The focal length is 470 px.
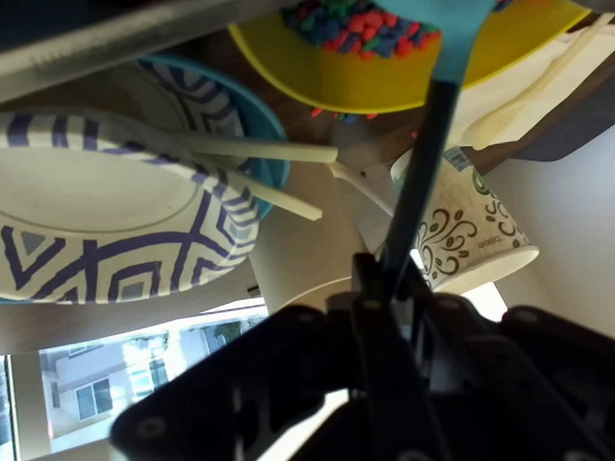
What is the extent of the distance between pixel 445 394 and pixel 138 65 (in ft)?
0.562

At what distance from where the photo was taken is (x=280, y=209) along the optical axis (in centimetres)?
30.7

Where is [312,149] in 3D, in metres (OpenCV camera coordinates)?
(0.002, -0.034, 0.200)

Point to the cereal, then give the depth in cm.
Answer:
(357,29), 18.6 cm

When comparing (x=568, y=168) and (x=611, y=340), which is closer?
(x=611, y=340)

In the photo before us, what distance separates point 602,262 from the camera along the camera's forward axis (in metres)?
1.577

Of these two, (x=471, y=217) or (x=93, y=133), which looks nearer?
(x=93, y=133)

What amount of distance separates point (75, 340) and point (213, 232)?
36.2 centimetres

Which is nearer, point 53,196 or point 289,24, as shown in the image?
point 289,24

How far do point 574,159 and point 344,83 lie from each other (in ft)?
5.557

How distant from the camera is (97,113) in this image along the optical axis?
0.479 feet

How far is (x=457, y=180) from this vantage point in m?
0.366

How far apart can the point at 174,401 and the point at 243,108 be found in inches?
5.49

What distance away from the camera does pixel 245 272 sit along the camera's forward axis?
0.501 metres

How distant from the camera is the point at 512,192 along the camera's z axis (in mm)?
1750

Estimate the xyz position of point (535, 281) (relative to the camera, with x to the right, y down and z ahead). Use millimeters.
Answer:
(818, 183, 1711)

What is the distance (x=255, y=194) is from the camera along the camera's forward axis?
23.3cm

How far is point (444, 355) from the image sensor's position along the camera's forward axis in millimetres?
112
